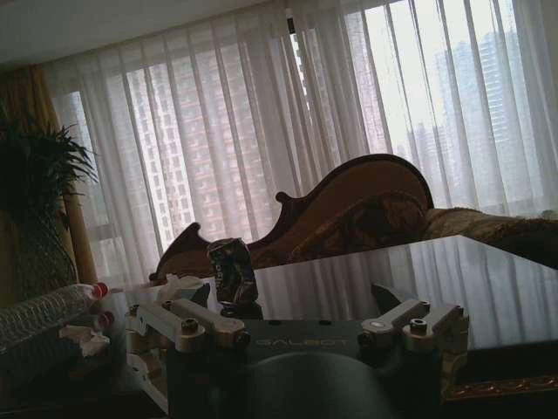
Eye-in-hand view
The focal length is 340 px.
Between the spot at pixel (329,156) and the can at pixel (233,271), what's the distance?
~2.11 metres
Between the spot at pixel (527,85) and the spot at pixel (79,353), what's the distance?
~2.93 metres
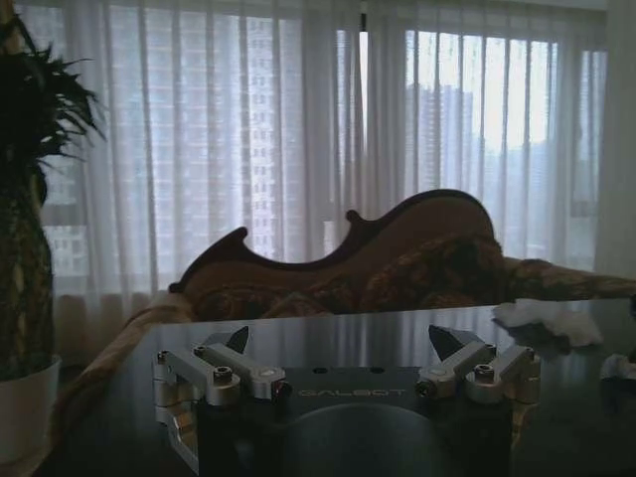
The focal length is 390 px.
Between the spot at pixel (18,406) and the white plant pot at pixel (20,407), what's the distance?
~0.01 metres
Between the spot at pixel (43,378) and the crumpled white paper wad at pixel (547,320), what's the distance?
~1.81 metres
